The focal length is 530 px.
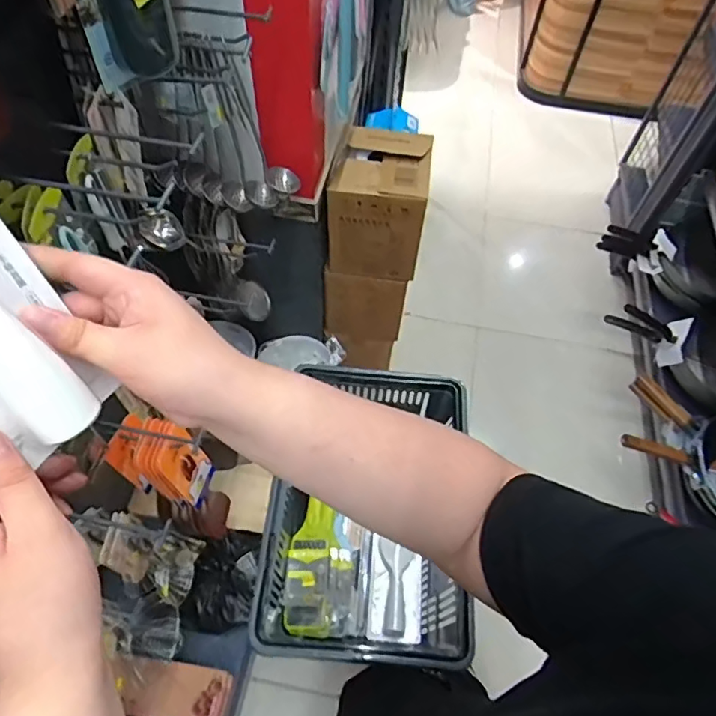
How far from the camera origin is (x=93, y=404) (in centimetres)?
29.2

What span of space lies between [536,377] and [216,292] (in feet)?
3.573

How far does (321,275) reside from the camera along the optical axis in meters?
1.364

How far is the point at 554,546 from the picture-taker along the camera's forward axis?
33.3 centimetres

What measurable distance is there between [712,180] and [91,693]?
76.69 inches

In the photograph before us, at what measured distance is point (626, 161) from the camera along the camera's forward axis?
2323mm

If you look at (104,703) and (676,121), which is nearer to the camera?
(104,703)

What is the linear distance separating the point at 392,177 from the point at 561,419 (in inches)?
40.83

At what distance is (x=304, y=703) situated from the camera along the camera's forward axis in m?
1.333

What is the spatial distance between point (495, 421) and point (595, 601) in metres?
1.635

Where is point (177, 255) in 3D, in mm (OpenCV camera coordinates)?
(-390, -220, 1147)

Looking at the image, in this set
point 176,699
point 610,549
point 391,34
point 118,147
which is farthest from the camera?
point 391,34

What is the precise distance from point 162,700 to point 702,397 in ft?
5.291

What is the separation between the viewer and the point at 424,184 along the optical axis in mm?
1173

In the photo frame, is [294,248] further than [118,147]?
Yes

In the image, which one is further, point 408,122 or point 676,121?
point 676,121

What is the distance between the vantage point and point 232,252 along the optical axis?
3.727 feet

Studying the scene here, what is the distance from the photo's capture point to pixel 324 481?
371mm

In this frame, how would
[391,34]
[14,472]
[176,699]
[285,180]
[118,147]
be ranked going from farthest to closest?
[391,34], [176,699], [285,180], [118,147], [14,472]

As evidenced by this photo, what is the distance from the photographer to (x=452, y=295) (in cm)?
209.3

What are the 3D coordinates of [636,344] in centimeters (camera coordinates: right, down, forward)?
(95.4, -4.7, 181.9)

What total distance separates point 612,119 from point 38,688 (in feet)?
9.518

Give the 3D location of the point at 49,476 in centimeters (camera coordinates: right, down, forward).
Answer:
(-17.4, 6.7, 30.1)
